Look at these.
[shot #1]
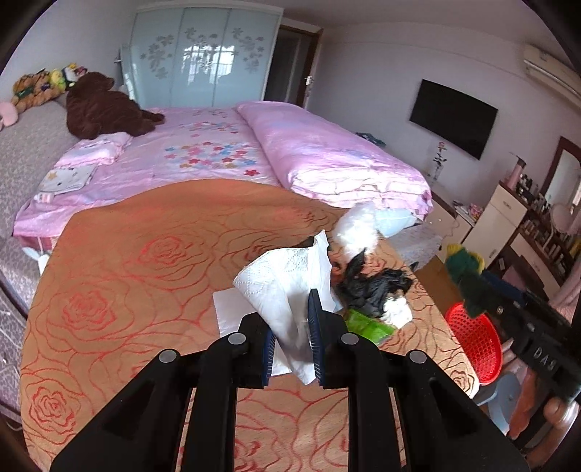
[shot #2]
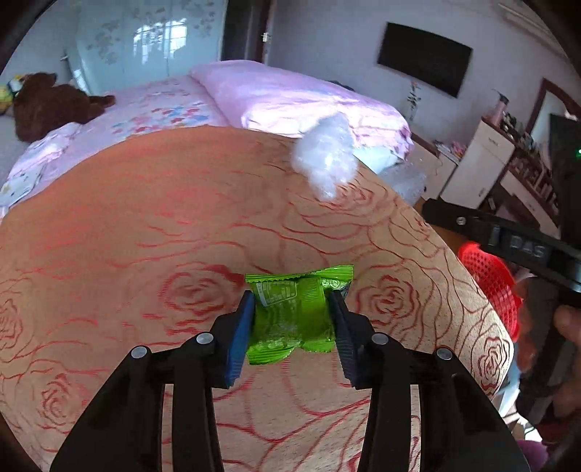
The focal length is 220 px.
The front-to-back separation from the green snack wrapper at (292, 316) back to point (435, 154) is 113.2 cm.
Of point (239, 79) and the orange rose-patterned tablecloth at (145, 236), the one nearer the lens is the orange rose-patterned tablecloth at (145, 236).
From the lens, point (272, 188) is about 22.8 cm away.
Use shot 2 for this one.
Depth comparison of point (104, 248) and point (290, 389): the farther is point (104, 248).
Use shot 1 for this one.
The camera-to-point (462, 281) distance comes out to 13.5 cm.
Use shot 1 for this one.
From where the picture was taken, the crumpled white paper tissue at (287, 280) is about 11.2 cm away.
